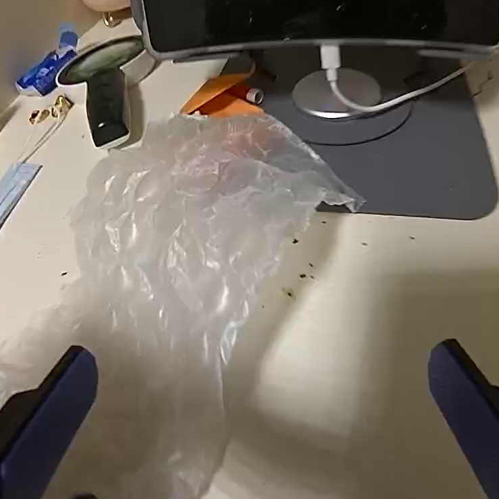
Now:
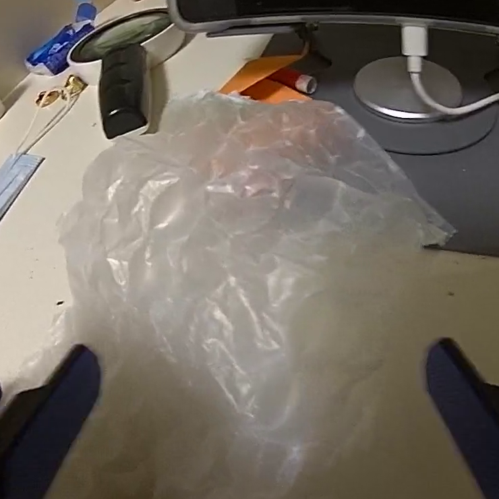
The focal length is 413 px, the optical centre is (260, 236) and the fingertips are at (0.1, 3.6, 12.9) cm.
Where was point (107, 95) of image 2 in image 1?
[94, 111]
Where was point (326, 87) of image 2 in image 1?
[270, 98]
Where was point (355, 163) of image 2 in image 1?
[284, 156]
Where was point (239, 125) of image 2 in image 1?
[198, 134]
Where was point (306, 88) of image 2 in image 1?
[255, 99]
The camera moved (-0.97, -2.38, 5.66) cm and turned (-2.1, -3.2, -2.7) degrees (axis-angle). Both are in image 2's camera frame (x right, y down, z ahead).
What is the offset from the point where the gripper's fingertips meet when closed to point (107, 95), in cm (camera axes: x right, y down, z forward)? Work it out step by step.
Match in image 1: (94, 111)
Lens distortion: too large to triangulate
Estimated depth ≈ 24.6 cm
Right of the camera ≈ -10.0 cm
Down from the camera ≈ -9.2 cm
From the fingertips = (right, down, depth) - fingertips = (-10.0, -9.2, 24.6) - (0.1, 3.6, 12.9) = (-10.1, -12.8, 11.7) cm
Between the fingers? no
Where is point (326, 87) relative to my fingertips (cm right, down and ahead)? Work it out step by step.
Match in image 1: (270, 98)
Lens distortion: small
Without the rotation = (270, 98) rotated by (2.1, 3.2, 2.7) degrees = (300, 82)
Disparity in x = 300 - 326 = -26 px
Pixels from centre = 300 - 260 = 40 px
Depth = (focal length × move right - pixels from centre × move ahead) / disparity = (413 × (-0.97) - 40 × 5.66) / (-26) = (-400.61 - 226.4) / (-26) = -627.01 / (-26) = 24.1 cm
Right of the camera ≈ 4.0 cm
Down from the camera ≈ -9.2 cm
From the fingertips = (right, down, depth) - fingertips = (4.0, -9.2, 24.1) - (0.1, 3.6, 12.9) = (3.9, -12.8, 11.2) cm
Between the fingers? no
